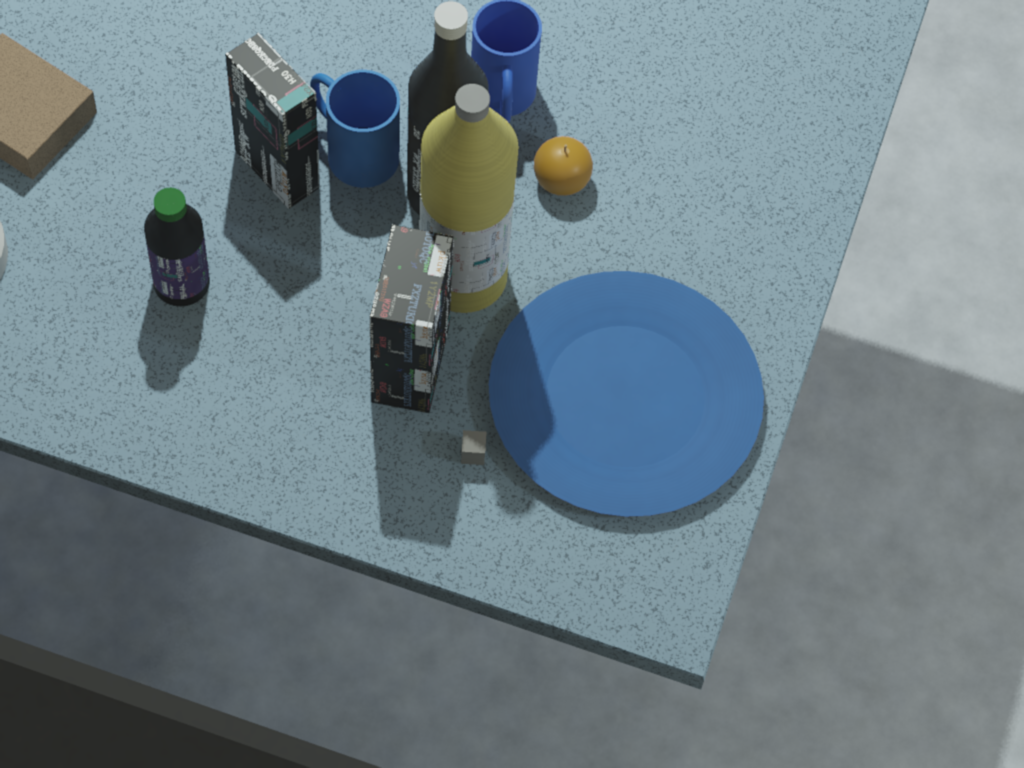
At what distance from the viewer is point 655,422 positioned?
7.826ft

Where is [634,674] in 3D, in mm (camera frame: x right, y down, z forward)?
(145, 343, 2926)

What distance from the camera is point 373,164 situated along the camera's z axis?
246.1 centimetres

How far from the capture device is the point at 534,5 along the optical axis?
2.609 metres

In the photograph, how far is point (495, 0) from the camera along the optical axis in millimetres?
2476

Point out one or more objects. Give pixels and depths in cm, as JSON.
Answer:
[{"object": "block", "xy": [473, 447], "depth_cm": 233.9}]

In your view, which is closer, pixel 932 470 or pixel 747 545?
pixel 747 545

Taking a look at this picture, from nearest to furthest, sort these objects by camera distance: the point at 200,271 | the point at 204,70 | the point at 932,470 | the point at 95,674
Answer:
1. the point at 95,674
2. the point at 200,271
3. the point at 204,70
4. the point at 932,470

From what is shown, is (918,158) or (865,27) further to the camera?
(918,158)

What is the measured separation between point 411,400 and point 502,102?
0.323 meters

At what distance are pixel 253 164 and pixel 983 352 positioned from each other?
3.597 feet

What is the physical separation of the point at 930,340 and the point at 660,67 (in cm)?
73.7

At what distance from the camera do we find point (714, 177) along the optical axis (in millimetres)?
2521

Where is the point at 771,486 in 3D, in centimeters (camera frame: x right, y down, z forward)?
(31.9, 12.6, 304.6)

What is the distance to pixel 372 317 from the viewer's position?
223.4 cm

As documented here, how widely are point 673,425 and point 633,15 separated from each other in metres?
0.484

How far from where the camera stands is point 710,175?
252.2 centimetres

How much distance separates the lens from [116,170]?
2493mm
